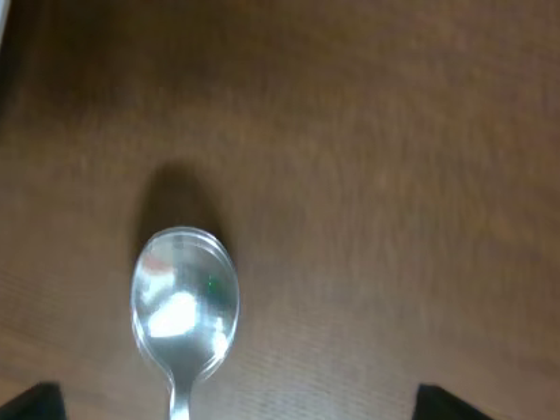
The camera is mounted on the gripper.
1. So is the spoon at column 185, row 279 left of the fingers, or right of them? Answer in a sentence.
To line up with the spoon at column 185, row 279, the gripper must shift left.
2. How deep is the spoon at column 185, row 279 relative to the fingertips, in the gripper's pointing direction? Answer in a sentence.
To be level with the spoon at column 185, row 279, the gripper must still advance 7.3 cm.
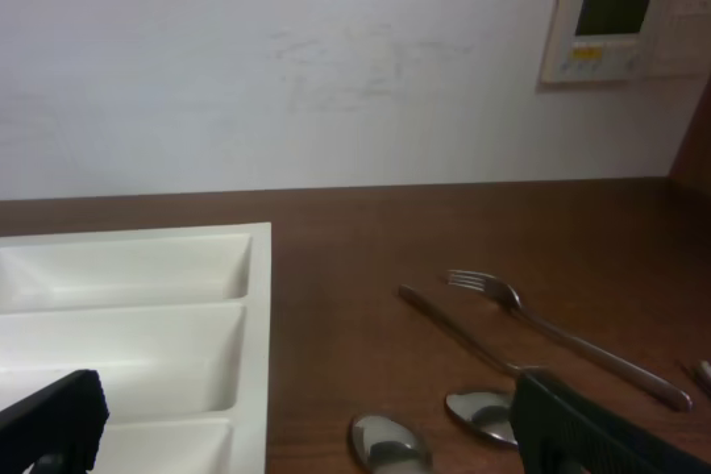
3. So is the slim silver metal fork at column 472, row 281 left of the fingers, or right of them? Answer in a sentence.
To line up with the slim silver metal fork, the gripper must shift right.
4. How deep is the spoon at column 393, row 452 relative to the fingertips, in the gripper's pointing direction? Answer in a sentence.
To be level with the spoon at column 393, row 452, the gripper must still advance 11.3 cm.
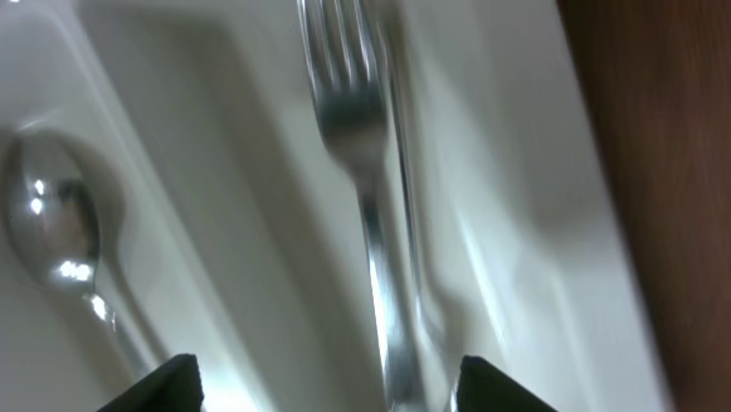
5. How deep is the slim silver metal fork at column 335, row 25 relative to the fingertips, in the gripper's pointing direction? Answer in a sentence.
To be level with the slim silver metal fork at column 335, row 25, the gripper must still advance 8.8 cm.
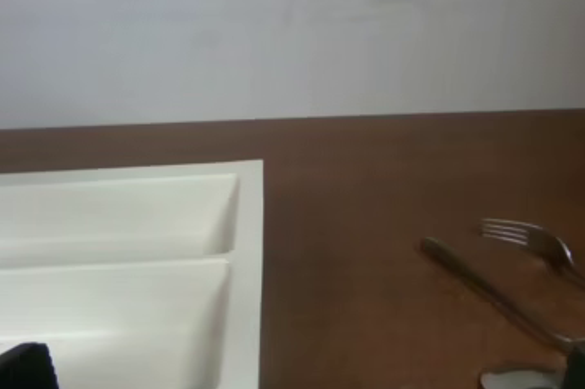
6. How deep is the slim silver metal fork at column 526, row 236 relative to the fingertips, in the gripper's pointing direction? Answer in a sentence.
To be level with the slim silver metal fork at column 526, row 236, the gripper must still advance 28.1 cm.
